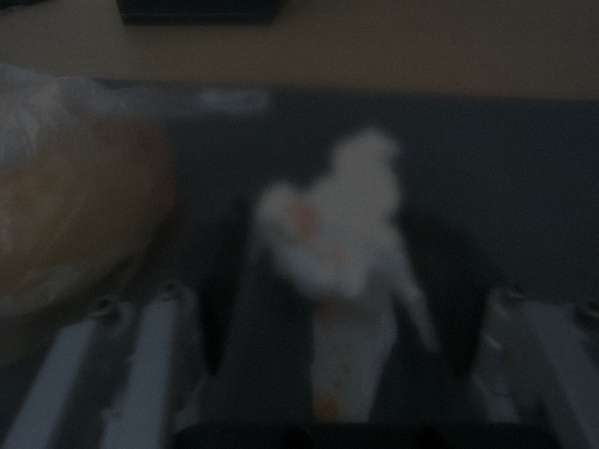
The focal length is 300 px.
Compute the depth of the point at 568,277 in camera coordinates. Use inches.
4.6 inches
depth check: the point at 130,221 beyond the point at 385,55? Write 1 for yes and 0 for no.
0
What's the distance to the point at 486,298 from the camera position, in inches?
2.9 inches
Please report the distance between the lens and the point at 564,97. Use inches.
7.9 inches
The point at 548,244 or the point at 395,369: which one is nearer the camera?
the point at 395,369
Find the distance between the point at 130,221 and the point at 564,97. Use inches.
10.4 inches
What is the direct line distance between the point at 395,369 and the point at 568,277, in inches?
3.0 inches
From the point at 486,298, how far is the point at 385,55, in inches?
9.2 inches
